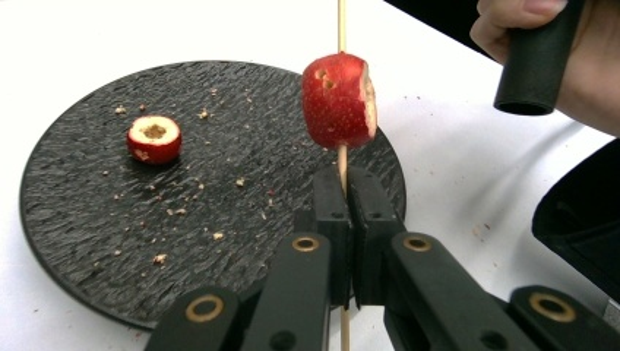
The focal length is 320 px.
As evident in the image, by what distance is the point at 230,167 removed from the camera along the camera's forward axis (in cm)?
19.9

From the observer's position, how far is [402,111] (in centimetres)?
29.7

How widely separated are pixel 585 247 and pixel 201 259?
0.186 metres

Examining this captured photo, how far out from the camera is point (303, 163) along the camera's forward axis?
0.213 m

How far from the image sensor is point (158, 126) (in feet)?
0.614

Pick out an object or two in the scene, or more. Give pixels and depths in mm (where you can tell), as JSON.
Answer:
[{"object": "thin wooden skewer", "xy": [339, 155]}, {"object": "plate", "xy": [89, 242], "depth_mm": 141}]

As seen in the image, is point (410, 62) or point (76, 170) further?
point (410, 62)

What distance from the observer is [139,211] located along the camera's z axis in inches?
6.42

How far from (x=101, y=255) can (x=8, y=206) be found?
73mm

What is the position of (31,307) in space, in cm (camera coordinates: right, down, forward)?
(-12.1, 5.7, 13.6)

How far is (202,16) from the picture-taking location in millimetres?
349

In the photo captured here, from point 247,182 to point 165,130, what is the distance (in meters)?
0.056

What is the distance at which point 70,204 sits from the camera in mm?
152

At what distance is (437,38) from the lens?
1.429ft

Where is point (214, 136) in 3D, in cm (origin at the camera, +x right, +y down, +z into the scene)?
(-6.5, -2.6, 21.4)

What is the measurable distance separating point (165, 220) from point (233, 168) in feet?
0.170

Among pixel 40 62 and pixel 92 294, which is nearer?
pixel 92 294
